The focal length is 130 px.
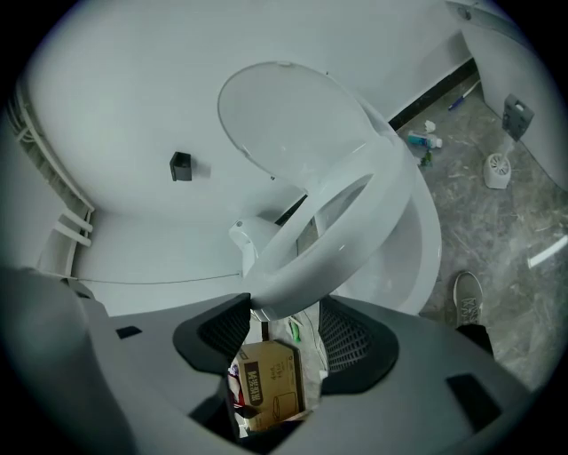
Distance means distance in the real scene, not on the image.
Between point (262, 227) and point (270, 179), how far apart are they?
1.279 ft

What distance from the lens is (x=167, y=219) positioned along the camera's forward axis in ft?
4.321

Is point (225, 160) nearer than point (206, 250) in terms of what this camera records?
Yes

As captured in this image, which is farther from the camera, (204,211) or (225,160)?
(204,211)

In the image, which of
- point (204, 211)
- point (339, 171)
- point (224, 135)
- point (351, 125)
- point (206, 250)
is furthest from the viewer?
point (206, 250)

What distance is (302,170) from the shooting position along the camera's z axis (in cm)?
43.9

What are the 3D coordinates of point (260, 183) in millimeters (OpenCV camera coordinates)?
(-182, -345, 968)

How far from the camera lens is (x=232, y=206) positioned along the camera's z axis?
1.221m

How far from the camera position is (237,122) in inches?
12.27

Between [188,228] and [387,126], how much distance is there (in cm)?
192.3

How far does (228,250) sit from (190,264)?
0.497 m

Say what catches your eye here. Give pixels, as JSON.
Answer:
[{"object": "seat", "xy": [311, 262]}, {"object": "bowl", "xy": [426, 249]}]

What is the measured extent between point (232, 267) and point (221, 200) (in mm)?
896

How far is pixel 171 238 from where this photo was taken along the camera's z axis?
1331 mm

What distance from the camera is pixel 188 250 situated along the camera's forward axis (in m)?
1.399

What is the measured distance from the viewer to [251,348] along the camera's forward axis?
101.6cm

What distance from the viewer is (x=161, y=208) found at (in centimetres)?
108.9

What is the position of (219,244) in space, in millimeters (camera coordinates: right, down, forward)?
(-825, 194, 1600)
